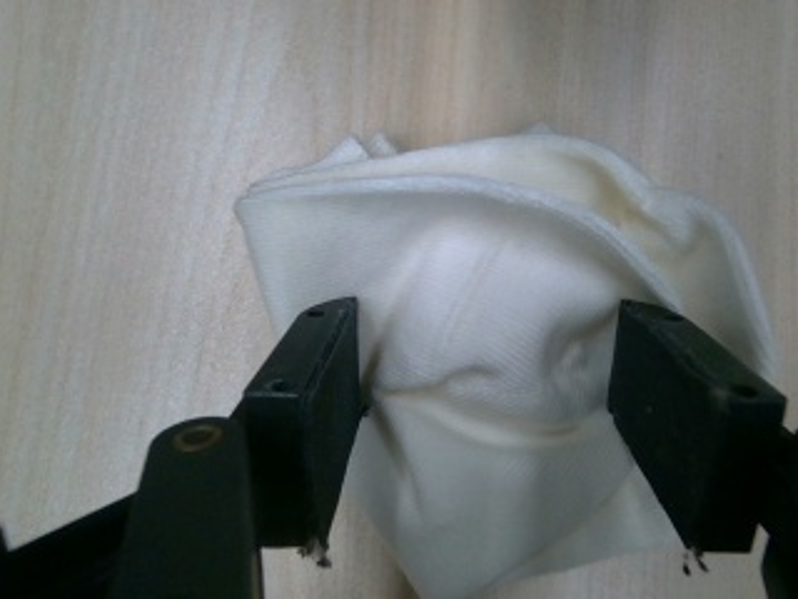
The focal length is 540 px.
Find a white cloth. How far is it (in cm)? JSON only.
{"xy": [490, 238], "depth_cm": 8.8}
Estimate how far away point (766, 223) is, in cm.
12.8
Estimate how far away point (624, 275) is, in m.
0.087
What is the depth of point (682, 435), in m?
0.066
